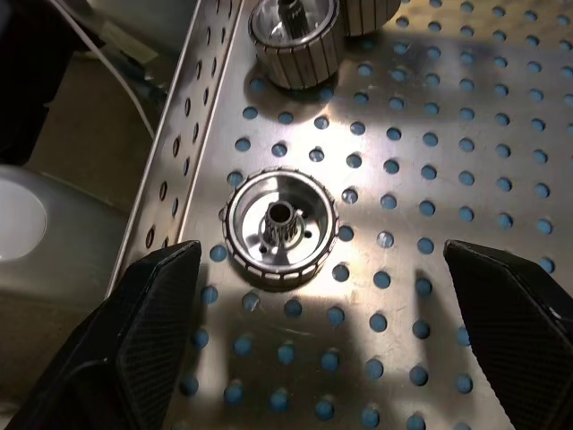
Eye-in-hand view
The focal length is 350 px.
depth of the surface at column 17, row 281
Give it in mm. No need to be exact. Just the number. 241
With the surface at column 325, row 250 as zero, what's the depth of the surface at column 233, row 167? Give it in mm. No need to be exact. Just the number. 27
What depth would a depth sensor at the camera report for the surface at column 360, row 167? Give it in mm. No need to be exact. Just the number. 133
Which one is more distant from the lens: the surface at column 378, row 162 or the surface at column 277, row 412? surface at column 378, row 162
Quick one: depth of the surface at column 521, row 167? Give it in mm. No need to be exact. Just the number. 131
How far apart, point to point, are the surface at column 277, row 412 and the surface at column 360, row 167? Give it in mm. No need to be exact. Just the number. 88
